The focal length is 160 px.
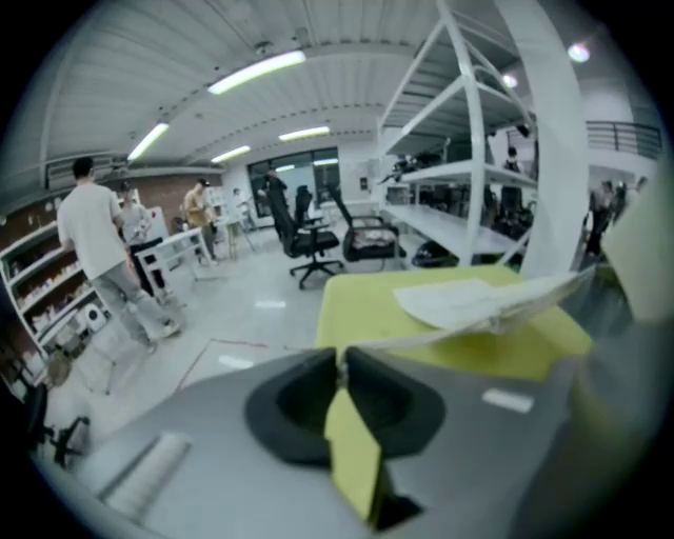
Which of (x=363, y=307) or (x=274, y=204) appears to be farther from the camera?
(x=274, y=204)

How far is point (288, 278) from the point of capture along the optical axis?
6.161ft

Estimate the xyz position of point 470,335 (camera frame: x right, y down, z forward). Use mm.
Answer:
(237, 116, 224)

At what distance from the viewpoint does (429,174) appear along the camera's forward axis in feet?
2.866

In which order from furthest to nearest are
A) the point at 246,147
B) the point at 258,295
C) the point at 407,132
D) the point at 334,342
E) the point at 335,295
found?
1. the point at 246,147
2. the point at 258,295
3. the point at 407,132
4. the point at 335,295
5. the point at 334,342

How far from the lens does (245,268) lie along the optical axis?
2.289 metres

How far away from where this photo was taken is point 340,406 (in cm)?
16.3

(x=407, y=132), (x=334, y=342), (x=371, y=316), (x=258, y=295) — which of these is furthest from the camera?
(x=258, y=295)

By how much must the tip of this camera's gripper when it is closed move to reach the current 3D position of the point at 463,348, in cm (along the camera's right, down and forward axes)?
(20.1, 7.7, 9.7)

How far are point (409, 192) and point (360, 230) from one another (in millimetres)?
4643

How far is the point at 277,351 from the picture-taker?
0.982m

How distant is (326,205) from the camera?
2.073 meters

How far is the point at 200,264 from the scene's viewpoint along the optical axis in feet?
8.990

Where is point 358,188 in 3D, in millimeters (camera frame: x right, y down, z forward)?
(632, -2558, 4581)

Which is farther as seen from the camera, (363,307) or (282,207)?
(282,207)

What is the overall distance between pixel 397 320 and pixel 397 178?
5.209 feet

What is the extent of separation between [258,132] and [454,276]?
484.5 cm

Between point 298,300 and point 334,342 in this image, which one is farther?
point 298,300

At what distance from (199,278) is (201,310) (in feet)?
3.707

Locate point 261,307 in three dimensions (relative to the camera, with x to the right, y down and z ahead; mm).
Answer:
(-732, 355, 1409)

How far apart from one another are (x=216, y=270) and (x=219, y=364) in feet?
6.925

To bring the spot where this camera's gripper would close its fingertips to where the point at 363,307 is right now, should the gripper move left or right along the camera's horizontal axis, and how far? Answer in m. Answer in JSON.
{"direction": "right", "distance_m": 0.046}

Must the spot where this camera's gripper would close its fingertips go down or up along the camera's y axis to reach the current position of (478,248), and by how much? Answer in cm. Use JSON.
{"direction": "up", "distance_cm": 17.0}

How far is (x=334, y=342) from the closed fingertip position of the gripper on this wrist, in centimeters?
16.4

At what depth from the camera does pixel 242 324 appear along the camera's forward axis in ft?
3.992

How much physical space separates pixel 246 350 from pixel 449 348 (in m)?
1.224

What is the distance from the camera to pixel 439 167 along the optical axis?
74.1 cm
